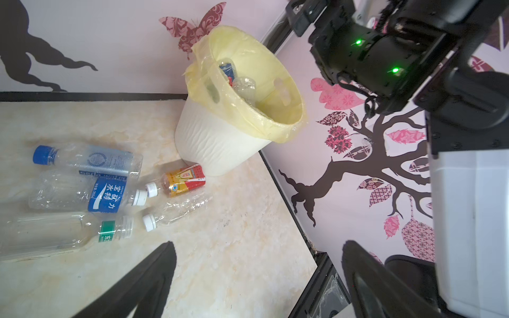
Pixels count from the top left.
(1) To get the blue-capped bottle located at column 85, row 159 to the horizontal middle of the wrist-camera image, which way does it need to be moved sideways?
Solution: right
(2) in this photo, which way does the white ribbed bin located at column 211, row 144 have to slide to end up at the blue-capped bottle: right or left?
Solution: left
